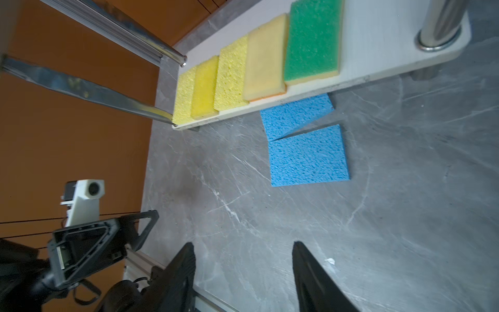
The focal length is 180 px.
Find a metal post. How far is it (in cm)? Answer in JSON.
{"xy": [439, 34], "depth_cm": 16.0}
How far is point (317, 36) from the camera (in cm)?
22.3
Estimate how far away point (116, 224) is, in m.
0.240
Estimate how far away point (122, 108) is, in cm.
34.8
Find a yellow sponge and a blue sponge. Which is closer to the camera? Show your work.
Yellow sponge: at (231, 61), depth ≈ 33.0 cm
Blue sponge: at (307, 156), depth ≈ 27.8 cm
Comparison: 27.8 < 33.0
Closer to the camera: blue sponge
